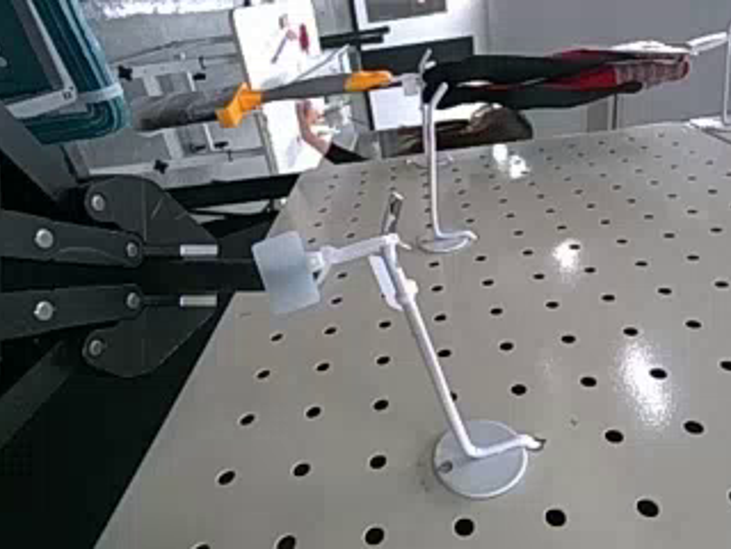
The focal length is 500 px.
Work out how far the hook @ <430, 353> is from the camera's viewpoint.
0.156 m
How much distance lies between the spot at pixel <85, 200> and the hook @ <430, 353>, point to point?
0.101 m
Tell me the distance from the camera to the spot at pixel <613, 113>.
3.645 m
